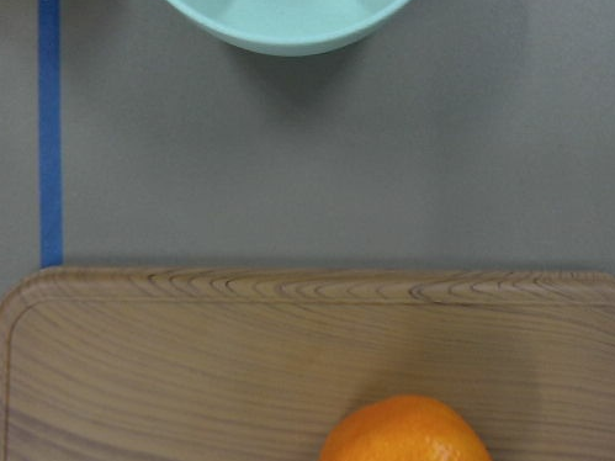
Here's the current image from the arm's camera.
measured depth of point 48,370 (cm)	24.5
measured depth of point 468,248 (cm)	26.4
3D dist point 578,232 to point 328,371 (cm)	13.4
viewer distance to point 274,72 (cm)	27.1
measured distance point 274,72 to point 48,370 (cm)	16.6
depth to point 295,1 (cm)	26.7
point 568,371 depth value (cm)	24.6
